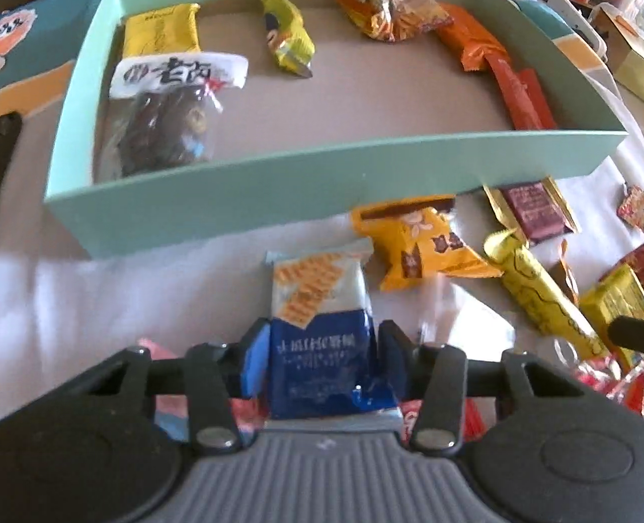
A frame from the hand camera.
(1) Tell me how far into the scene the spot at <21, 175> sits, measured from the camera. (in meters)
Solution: 0.182 m
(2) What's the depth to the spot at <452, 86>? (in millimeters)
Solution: 272 mm
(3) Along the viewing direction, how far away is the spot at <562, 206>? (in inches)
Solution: 9.0 in
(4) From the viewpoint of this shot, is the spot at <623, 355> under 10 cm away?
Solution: no
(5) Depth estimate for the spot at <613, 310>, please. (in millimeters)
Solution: 182 mm
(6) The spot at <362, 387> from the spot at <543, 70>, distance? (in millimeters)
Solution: 331 mm
